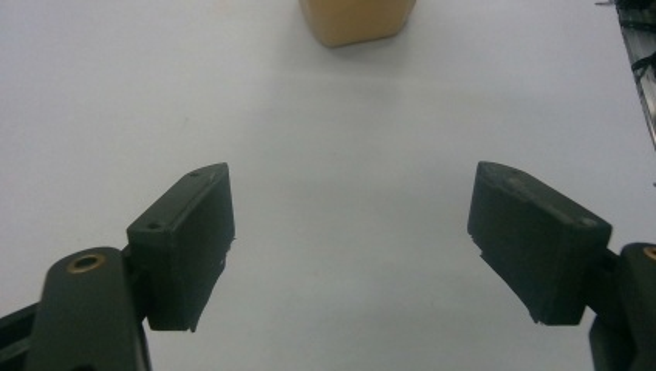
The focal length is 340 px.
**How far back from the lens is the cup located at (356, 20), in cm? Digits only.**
18.3

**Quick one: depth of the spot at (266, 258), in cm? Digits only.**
15.6

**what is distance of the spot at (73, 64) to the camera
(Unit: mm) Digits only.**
220

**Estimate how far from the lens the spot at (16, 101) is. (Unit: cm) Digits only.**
21.0

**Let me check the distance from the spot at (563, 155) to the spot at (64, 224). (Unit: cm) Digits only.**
25.5

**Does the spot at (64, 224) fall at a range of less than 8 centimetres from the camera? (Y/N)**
N

